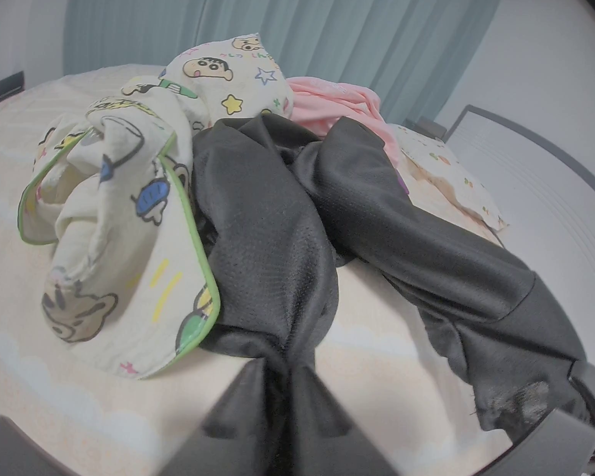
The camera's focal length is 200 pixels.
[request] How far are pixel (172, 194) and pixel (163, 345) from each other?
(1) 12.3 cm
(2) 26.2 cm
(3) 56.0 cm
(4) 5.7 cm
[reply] 4
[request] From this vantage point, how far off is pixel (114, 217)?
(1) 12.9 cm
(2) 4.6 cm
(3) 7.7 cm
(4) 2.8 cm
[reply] 2
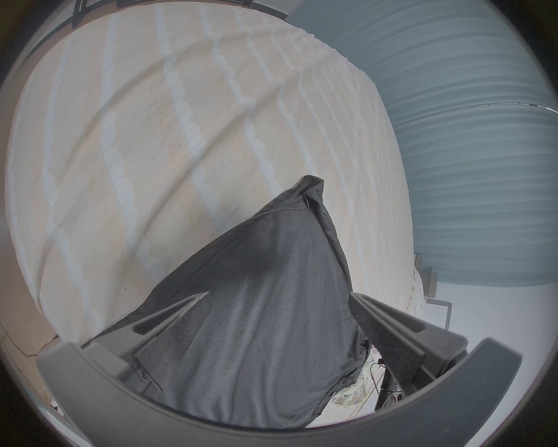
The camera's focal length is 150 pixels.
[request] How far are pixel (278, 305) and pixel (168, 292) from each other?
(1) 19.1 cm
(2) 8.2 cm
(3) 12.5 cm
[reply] 3
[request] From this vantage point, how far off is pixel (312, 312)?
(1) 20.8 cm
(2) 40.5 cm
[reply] 1
